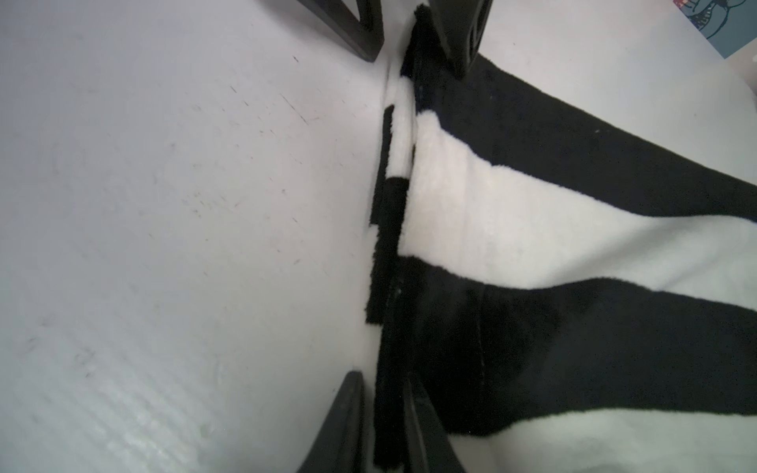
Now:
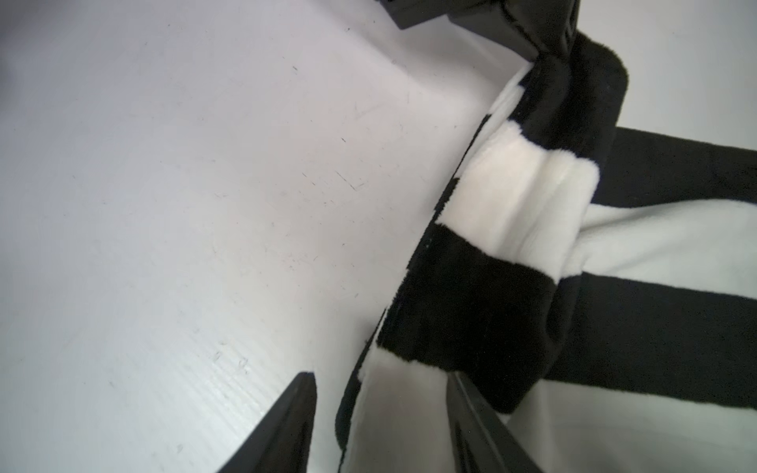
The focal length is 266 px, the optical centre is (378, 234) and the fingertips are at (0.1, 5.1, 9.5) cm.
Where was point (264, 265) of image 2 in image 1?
[150, 203]
